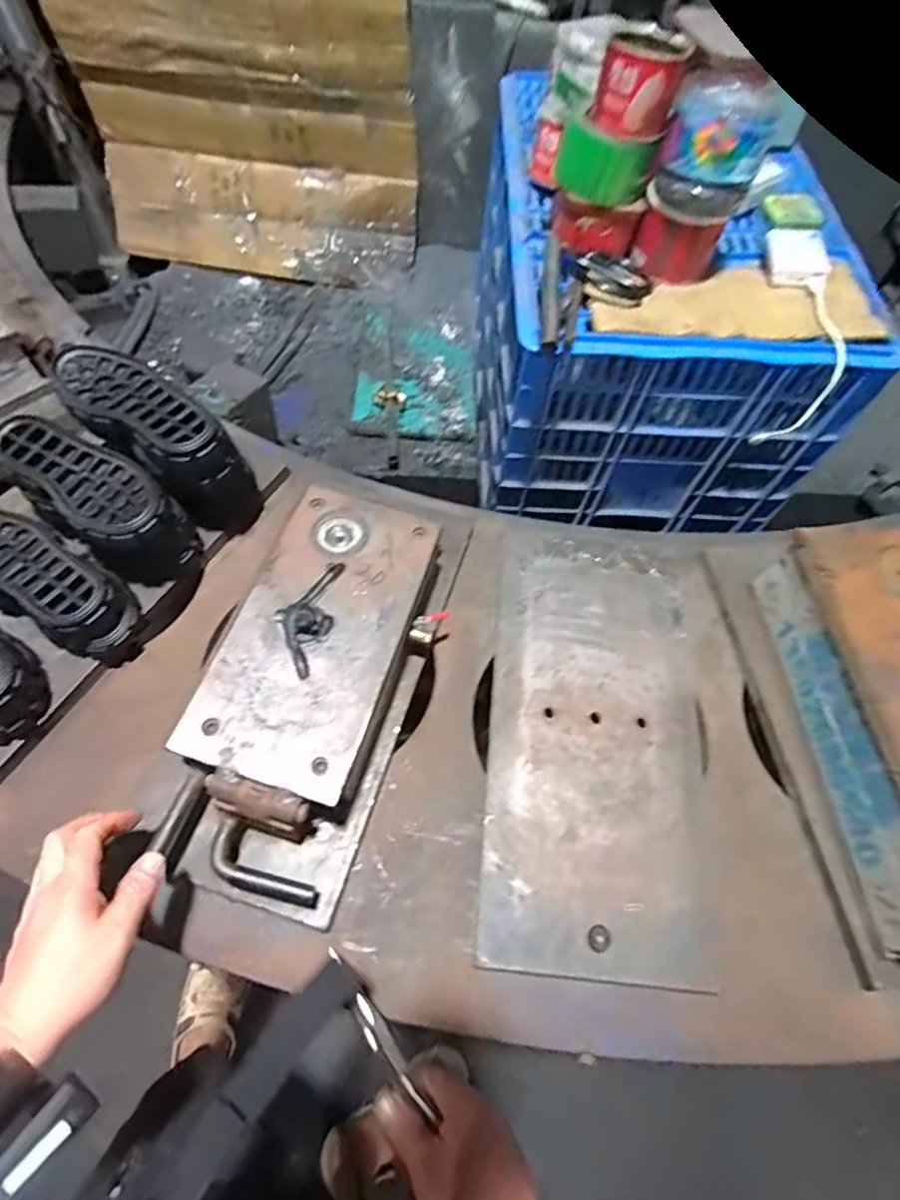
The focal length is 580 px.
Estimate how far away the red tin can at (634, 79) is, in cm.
58.7
